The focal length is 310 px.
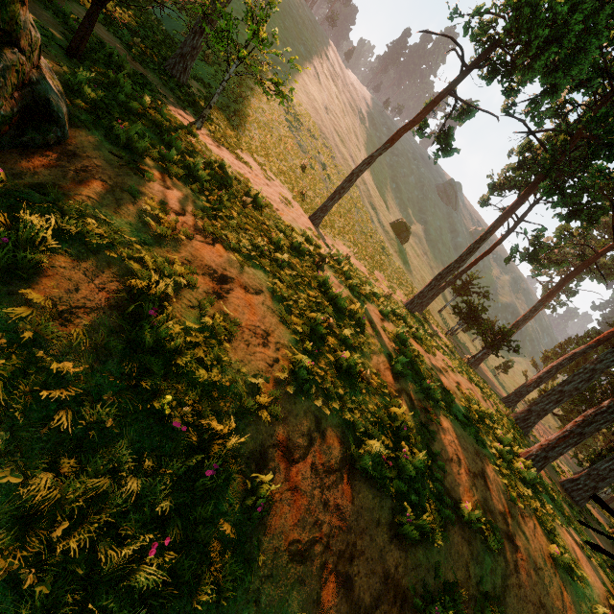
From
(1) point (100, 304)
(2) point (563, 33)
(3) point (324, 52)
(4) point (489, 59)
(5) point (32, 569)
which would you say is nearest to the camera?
(5) point (32, 569)

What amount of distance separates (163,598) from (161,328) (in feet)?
9.04

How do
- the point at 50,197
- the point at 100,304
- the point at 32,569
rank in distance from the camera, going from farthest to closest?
the point at 50,197
the point at 100,304
the point at 32,569

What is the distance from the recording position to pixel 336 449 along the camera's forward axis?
17.5ft

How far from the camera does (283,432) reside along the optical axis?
4.76 m

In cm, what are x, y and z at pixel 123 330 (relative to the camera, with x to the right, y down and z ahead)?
(-227, 29, 380)

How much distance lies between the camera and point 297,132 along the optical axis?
29656mm

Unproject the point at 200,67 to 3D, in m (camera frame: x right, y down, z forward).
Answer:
(-7.19, -16.09, 20.64)

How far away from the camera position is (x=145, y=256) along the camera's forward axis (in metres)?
4.66

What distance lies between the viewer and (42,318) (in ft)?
10.7

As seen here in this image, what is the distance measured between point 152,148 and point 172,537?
23.6 ft

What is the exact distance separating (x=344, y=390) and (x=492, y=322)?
52229 mm

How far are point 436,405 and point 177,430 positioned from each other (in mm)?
7761

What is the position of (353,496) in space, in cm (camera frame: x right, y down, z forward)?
(78, 316, 512)

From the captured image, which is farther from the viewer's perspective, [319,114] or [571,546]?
[319,114]

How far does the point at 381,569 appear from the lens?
4898 mm

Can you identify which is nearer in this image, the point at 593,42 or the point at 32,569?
the point at 32,569

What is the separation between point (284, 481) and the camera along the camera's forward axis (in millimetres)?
4418

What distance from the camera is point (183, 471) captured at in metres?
3.50

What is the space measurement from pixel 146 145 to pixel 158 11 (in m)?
24.7

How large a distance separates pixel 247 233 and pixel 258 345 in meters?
3.71

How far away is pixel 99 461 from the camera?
9.73 feet

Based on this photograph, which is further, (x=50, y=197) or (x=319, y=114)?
(x=319, y=114)
